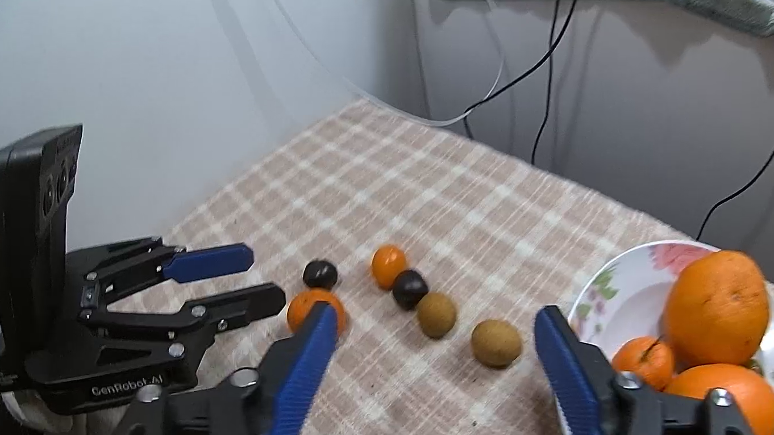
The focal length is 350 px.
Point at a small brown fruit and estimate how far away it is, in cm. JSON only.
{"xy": [437, 315], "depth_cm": 20.2}
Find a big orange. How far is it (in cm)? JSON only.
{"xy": [715, 312], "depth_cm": 13.2}
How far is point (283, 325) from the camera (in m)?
0.225
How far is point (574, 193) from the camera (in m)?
0.284
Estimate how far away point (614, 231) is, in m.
0.249
